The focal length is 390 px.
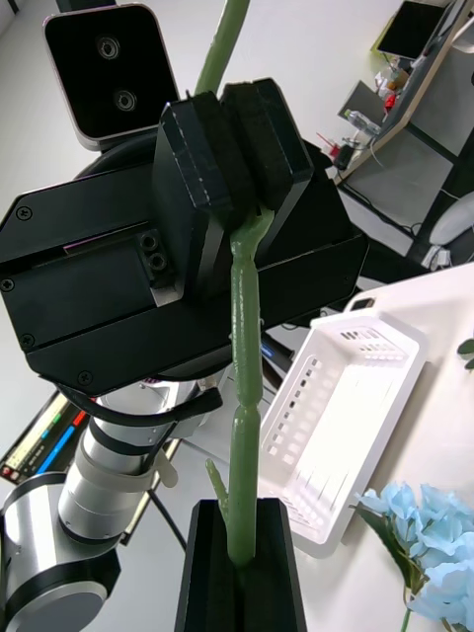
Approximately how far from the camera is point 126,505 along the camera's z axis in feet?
1.108

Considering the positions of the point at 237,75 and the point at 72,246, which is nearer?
the point at 72,246

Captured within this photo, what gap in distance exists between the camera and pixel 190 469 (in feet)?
7.246

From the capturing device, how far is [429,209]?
2.546 metres

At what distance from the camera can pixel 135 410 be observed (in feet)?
0.904

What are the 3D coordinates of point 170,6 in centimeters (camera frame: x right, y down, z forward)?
(-36.7, -185.1, 228.1)

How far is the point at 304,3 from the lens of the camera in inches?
91.95

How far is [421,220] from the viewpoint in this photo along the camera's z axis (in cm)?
255.1

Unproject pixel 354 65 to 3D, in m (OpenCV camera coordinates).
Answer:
(0.757, -1.564, 2.384)

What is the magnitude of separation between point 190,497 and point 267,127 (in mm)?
2421

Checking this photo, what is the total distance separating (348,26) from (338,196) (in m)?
2.916

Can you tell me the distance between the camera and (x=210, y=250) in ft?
0.271

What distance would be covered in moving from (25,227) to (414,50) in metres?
2.484

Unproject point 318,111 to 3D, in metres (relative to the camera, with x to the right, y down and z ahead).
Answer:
(0.538, -1.286, 2.401)

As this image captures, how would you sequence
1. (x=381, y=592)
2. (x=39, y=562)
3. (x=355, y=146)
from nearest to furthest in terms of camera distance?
(x=39, y=562)
(x=381, y=592)
(x=355, y=146)

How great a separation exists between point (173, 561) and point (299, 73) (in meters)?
3.026

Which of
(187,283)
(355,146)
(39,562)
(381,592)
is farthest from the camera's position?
(355,146)

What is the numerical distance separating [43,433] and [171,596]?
1336mm

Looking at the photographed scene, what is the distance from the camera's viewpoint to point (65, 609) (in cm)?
32.2

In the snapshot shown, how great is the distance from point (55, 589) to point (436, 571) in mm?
296

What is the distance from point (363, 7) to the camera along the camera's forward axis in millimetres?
2359

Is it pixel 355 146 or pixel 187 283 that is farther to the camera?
pixel 355 146

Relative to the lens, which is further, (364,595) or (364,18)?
(364,18)
